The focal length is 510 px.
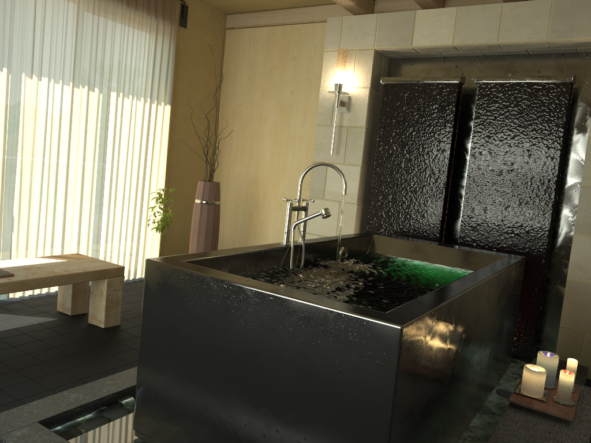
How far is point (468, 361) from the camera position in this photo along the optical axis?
2220mm

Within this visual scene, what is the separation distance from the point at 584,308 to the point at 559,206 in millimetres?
743

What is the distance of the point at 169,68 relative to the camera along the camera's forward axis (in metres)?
4.67

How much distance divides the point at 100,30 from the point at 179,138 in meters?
1.22

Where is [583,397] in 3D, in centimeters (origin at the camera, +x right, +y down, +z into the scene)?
(140, 89, 248)

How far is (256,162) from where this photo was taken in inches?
201

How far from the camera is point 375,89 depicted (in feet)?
13.6

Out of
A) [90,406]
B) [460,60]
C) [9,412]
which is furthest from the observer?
[460,60]

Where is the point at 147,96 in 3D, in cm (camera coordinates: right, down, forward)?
(-130, -103, 449)

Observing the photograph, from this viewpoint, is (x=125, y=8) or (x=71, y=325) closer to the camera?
(x=71, y=325)

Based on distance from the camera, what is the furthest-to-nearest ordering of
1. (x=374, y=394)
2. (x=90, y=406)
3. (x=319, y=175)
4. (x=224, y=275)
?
(x=319, y=175)
(x=90, y=406)
(x=224, y=275)
(x=374, y=394)

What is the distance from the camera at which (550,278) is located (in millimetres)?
3666

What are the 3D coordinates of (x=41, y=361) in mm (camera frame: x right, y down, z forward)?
(-1361, 791, 2740)

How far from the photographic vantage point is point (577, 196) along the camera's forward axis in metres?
3.56

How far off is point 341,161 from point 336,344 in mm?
2797

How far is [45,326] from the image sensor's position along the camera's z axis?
326cm

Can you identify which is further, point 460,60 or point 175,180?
point 175,180

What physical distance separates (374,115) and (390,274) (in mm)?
1801

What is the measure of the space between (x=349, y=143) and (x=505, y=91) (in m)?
1.22

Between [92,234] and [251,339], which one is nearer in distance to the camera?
[251,339]

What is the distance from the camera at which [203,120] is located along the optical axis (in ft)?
17.0

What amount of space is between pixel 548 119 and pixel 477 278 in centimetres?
166

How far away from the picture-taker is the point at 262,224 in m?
5.07
